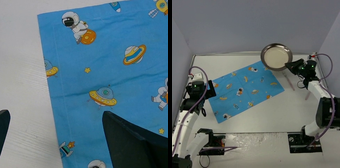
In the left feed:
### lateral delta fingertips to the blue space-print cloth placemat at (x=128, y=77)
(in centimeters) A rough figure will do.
Right: 14 centimeters

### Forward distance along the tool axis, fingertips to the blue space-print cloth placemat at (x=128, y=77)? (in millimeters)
149 millimeters

